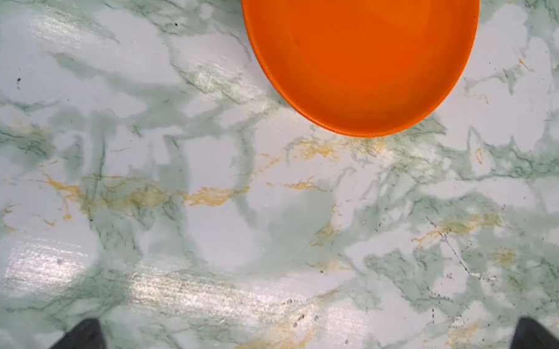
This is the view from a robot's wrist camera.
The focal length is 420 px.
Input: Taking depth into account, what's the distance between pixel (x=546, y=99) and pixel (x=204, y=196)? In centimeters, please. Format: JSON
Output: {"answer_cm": 26.3}
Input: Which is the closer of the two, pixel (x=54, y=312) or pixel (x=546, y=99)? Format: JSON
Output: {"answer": "pixel (x=54, y=312)"}
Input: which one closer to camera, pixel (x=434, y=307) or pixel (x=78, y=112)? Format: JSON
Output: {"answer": "pixel (x=78, y=112)"}
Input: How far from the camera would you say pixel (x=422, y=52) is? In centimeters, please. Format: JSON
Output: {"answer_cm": 25.6}
